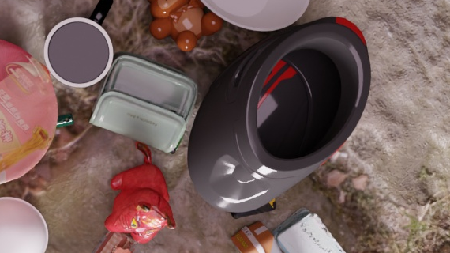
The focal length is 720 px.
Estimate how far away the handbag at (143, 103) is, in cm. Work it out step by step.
Edges: (100, 90), (188, 122)
Actual size ≈ 12.1 cm
Apparent size = sqrt((188 - 100)^2 + (122 - 90)^2) = 94 px
Distance = focal length * actual size / apparent size = 720 * 12.1 / 94 = 92.7 cm
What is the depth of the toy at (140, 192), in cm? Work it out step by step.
Edges: (141, 142), (141, 243)
Actual size ≈ 13.3 cm
Apparent size = 243 - 142 = 101 px
Distance = focal length * actual size / apparent size = 720 * 13.3 / 101 = 94.8 cm
